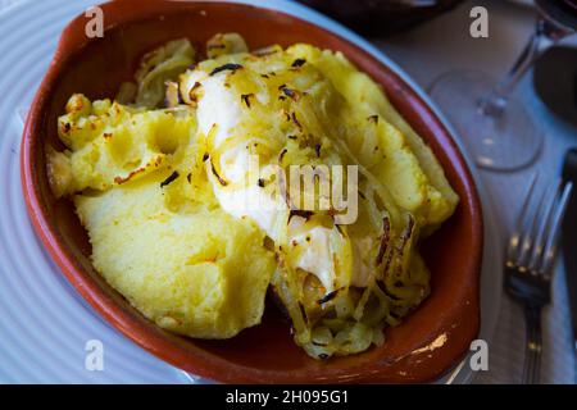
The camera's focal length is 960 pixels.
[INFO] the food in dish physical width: 13.3 centimetres
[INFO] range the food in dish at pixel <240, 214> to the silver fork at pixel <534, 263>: 17.2 centimetres
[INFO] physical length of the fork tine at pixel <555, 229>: 5.0 centimetres
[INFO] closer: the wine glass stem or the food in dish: the food in dish
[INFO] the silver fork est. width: 2.4 centimetres
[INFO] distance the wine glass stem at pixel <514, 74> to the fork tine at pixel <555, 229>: 11.4 centimetres
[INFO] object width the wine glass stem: 0.8 centimetres
